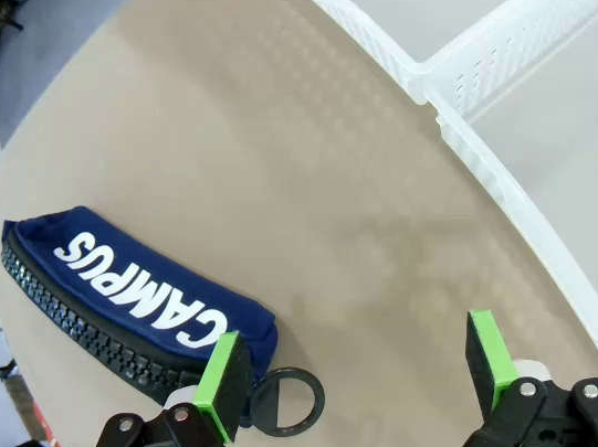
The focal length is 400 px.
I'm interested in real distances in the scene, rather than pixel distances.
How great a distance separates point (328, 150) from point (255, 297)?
108mm

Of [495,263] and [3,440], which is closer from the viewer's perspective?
[495,263]

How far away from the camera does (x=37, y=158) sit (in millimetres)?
340

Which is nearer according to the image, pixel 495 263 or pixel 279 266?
pixel 495 263

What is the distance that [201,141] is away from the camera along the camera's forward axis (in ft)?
0.932

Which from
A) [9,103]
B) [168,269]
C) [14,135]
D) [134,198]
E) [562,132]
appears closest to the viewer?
[562,132]

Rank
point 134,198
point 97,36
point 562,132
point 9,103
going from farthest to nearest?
point 9,103, point 97,36, point 134,198, point 562,132

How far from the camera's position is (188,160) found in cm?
28.6

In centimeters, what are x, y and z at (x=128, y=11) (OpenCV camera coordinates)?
(-16.5, -20.2, 32.3)

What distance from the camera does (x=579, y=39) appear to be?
21.1cm

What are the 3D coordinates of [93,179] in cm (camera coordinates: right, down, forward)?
(-17.7, -3.7, 31.2)

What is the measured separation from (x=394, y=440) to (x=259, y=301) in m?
0.129

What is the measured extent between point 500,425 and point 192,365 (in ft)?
0.480

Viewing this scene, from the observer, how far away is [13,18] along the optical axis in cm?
185.9

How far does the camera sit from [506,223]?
0.221 metres

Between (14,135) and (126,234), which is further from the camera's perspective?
(14,135)

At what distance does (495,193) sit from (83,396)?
361 millimetres

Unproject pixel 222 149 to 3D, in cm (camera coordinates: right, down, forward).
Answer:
(-5.4, -5.2, 27.9)

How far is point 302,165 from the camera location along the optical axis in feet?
0.856

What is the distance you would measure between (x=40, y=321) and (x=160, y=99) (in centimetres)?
23.8

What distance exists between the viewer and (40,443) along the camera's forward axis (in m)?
1.214

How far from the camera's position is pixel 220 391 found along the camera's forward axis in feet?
0.355

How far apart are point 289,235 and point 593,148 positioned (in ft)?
0.688
